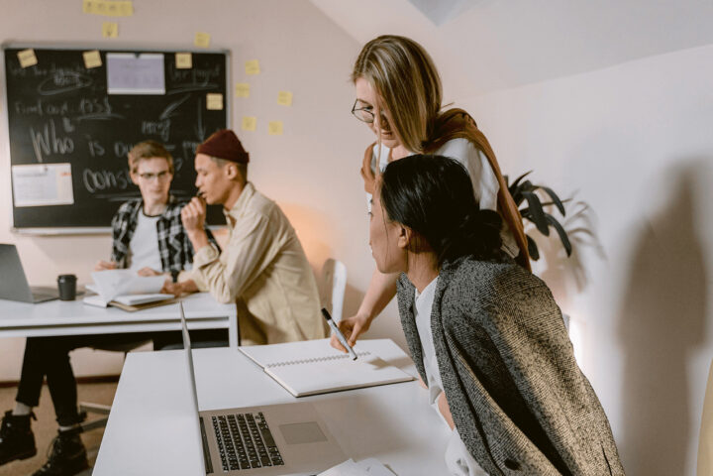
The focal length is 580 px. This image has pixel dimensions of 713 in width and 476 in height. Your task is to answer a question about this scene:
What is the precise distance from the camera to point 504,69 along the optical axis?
87.0 inches

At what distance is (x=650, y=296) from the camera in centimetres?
153

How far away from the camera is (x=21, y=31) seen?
10.1 feet

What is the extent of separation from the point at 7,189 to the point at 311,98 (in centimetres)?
174

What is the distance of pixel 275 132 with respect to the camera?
10.9 ft

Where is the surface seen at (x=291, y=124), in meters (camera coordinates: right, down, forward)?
(-0.37, -0.65, 3.35)

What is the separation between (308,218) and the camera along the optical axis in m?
3.41

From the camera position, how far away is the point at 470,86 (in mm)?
2561

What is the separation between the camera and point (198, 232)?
2.34m

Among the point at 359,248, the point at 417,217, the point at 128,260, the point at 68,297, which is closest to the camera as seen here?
the point at 417,217

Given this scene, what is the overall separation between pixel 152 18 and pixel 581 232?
8.41ft

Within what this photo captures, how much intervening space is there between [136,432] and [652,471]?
131 cm

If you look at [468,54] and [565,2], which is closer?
[565,2]

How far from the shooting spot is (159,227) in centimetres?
284

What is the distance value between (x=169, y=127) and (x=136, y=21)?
0.59 m

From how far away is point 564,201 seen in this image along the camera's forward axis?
1829 mm

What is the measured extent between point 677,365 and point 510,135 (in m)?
1.15

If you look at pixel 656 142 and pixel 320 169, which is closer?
pixel 656 142

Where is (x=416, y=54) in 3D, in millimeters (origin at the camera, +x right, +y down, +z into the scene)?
(135, -414, 1310)

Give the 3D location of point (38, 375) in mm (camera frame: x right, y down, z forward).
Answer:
(-1267, 546, 2314)

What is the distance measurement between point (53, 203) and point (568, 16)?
2.77m

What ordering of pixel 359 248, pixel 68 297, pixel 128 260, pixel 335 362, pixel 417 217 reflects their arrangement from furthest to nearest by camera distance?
pixel 359 248
pixel 128 260
pixel 68 297
pixel 335 362
pixel 417 217

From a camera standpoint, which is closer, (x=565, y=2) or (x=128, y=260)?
(x=565, y=2)
